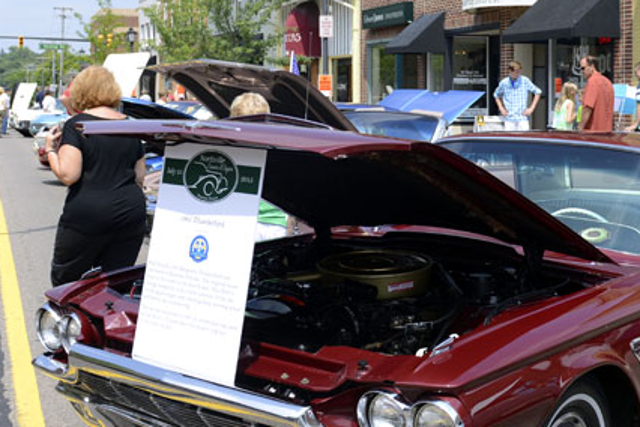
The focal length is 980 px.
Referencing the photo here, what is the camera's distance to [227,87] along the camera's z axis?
8.04m

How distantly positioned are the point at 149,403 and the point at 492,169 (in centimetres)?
221

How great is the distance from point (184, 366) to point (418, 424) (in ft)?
2.70

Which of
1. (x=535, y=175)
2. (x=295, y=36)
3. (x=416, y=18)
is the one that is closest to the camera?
(x=535, y=175)

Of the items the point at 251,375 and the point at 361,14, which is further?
the point at 361,14

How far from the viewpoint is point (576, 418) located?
3.23 meters

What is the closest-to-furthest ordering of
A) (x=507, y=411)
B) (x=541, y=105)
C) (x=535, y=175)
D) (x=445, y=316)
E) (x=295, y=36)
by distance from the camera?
(x=507, y=411) → (x=445, y=316) → (x=535, y=175) → (x=541, y=105) → (x=295, y=36)

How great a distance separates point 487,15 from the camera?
1988 cm

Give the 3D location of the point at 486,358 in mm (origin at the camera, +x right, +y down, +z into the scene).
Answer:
(479, 414, 2830)

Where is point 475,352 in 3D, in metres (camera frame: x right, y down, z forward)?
(0.45, 0.40, 2.86)

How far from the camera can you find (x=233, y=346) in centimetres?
308

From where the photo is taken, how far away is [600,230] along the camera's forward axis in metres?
4.16

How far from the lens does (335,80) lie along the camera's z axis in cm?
3122

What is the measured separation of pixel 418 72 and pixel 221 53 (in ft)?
32.4

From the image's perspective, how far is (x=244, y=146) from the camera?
3.13 metres

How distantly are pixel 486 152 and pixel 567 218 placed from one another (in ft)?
2.20

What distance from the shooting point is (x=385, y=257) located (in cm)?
407

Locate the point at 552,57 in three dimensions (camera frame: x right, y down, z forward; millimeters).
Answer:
(4525, -3016, 18524)

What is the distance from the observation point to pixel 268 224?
6.50 m

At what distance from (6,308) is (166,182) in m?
4.00

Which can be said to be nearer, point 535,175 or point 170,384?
point 170,384

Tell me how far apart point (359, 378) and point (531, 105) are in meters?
12.6

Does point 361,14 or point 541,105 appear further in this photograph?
point 361,14
